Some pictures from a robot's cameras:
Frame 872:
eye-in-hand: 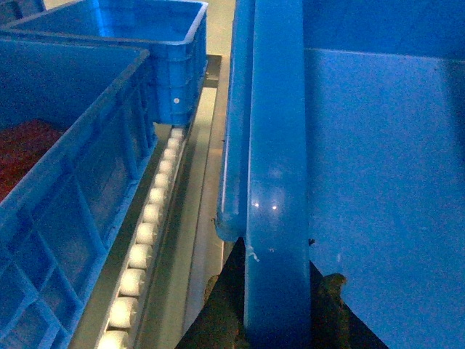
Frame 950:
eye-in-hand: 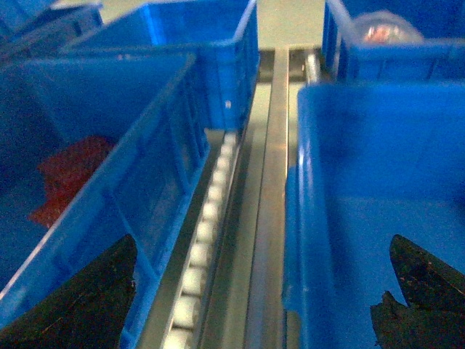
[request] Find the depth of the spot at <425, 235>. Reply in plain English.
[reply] Close to 345 millimetres.
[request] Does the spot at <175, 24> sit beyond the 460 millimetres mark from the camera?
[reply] yes
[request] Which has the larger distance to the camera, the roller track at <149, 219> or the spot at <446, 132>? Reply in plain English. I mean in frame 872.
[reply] My answer is the roller track at <149, 219>.
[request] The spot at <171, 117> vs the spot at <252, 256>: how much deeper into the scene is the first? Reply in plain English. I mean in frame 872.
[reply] 527 millimetres behind.
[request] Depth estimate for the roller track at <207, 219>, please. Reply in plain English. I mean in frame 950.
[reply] It's 422 millimetres away.
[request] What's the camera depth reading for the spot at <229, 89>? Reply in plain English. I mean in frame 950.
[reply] Approximately 515 millimetres.
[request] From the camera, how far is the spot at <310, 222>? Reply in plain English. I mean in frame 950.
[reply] Roughly 178 millimetres.
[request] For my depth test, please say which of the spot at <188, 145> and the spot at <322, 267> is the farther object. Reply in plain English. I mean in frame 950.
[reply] the spot at <188, 145>
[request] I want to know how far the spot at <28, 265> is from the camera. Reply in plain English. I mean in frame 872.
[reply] The camera is 221 millimetres from the spot at <28, 265>.
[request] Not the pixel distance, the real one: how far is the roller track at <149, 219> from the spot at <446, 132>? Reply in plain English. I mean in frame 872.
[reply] Just about 369 millimetres.
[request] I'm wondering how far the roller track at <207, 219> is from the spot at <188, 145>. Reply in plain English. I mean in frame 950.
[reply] Around 113 millimetres, point to point.
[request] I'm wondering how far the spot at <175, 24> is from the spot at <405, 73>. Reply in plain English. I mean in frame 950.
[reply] approx 690 millimetres
